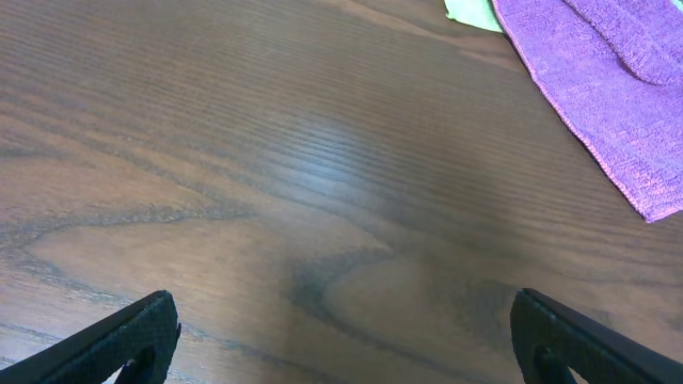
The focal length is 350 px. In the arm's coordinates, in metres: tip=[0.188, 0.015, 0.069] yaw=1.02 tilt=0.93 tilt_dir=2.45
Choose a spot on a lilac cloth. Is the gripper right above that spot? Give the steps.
Lilac cloth: pixel (599, 47)
Where the gripper would land: (307, 340)
Error right in the image ≈ 0.235 m
Error up in the image ≈ 0.234 m
Image right, in the arm's axes = (cos(yaw), sin(yaw)) = (cos(1.02), sin(1.02)) = (0.523, 0.852)
Image up, in the arm's axes = (-sin(yaw), cos(yaw)) = (-0.852, 0.523)
Move = error right × image right + error up × image up = 0.235 × (0.523, 0.852) + 0.234 × (-0.852, 0.523) = (-0.076, 0.323) m
Target = tip + move = (0.188, 0.015) + (-0.076, 0.323) = (0.112, 0.338) m
Distance to move = √((-0.076)² + 0.323²) = 0.332 m
Lined up (within 0.02 m)? 0.332 ≥ 0.02, so no
